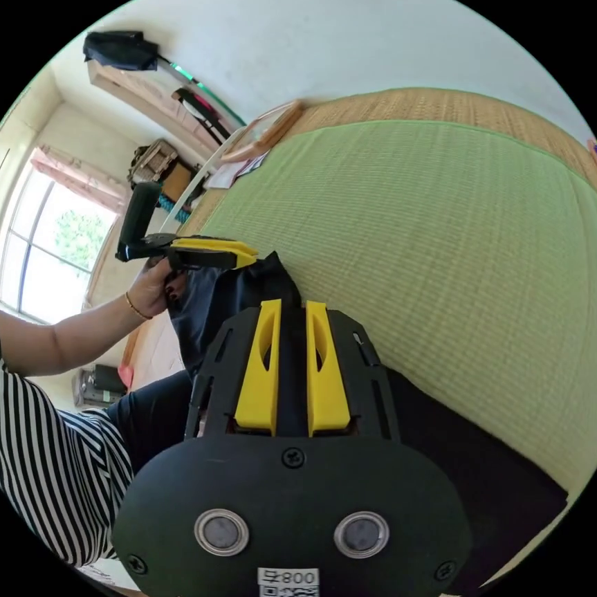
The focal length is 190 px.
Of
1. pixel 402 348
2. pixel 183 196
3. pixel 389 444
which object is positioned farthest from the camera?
pixel 183 196

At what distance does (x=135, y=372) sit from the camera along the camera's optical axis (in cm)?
250.7

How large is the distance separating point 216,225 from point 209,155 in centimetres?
186.1

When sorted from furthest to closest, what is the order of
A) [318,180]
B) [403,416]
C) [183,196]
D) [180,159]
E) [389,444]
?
[180,159] > [183,196] > [318,180] > [403,416] > [389,444]

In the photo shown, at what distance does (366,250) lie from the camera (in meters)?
0.298

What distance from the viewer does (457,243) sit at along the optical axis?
8.55 inches

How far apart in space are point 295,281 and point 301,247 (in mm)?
75

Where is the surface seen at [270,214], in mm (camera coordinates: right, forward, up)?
(-74, 490, 224)

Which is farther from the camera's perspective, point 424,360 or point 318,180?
point 318,180

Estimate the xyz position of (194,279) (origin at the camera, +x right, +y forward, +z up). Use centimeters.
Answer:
(-28.7, 49.5, 5.6)

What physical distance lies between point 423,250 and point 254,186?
597mm

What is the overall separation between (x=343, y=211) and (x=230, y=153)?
0.825 metres

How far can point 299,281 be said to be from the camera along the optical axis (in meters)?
0.353

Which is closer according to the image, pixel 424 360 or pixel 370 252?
pixel 424 360

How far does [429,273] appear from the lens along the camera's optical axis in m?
0.230

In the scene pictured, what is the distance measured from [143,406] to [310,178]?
0.708 m

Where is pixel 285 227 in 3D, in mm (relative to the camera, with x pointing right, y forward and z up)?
(-30, 434, 164)

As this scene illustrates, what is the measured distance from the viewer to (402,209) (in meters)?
0.283

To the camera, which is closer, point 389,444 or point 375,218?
point 389,444

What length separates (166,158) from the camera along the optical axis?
1626 millimetres

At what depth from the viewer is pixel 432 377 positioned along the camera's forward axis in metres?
0.187

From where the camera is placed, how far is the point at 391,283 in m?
0.258

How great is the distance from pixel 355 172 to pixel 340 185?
5.0 cm
